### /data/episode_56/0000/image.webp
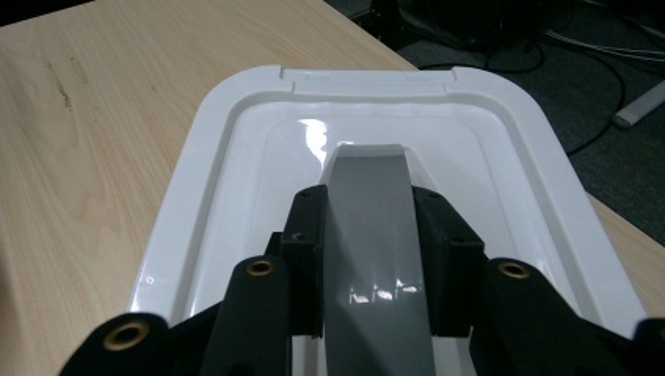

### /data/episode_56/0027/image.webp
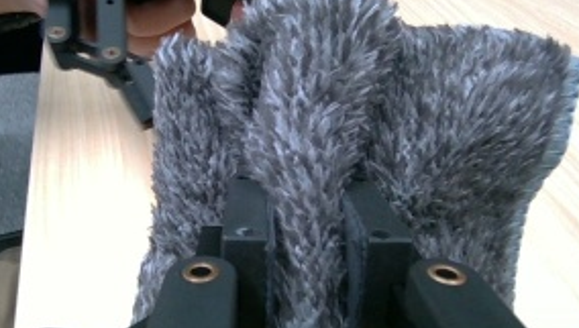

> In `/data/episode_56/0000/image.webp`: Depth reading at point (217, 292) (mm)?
roughly 103 mm
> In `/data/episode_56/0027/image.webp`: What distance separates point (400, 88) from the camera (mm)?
roughly 97 mm
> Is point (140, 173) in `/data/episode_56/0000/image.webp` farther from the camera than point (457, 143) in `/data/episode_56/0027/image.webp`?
yes
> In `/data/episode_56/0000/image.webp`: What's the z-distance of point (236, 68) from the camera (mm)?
roughly 391 mm
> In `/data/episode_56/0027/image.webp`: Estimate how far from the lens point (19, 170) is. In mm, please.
roughly 1205 mm
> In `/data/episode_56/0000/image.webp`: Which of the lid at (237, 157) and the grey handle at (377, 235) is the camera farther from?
the lid
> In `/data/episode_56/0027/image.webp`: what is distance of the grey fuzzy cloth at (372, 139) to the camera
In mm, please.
roughly 96 mm
